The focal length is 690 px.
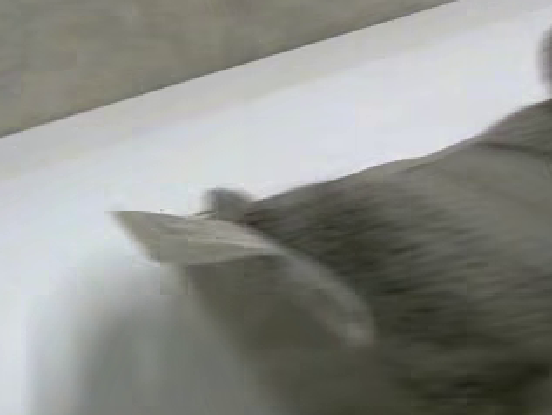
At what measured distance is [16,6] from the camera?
55.4 cm

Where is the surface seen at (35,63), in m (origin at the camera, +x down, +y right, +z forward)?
(-0.117, -0.193, 0.571)

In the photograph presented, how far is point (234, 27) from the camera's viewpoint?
2.011 feet

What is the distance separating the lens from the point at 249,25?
24.29 inches

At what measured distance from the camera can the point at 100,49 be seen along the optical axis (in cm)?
58.3

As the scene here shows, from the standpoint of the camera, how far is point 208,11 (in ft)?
1.974

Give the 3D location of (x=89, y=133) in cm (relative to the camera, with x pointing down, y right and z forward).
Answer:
(-5.5, -13.4, 51.3)

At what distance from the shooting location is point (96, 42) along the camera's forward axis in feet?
1.907

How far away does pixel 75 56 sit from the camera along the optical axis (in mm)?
579

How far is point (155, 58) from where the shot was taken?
1.966 feet

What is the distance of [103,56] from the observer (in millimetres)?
586
